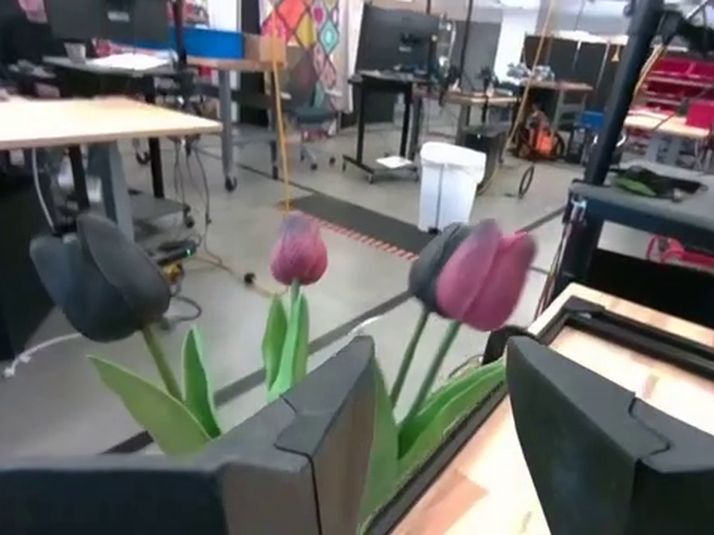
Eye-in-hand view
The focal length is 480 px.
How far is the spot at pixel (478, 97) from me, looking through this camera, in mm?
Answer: About 4935 millimetres.
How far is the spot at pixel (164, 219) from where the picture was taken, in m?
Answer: Looks like 3.29 metres.
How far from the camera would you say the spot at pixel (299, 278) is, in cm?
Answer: About 28 centimetres from the camera.
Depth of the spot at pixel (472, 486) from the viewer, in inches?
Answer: The depth is 18 inches.
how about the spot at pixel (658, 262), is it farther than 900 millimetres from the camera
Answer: yes
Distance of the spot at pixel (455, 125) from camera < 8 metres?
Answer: yes
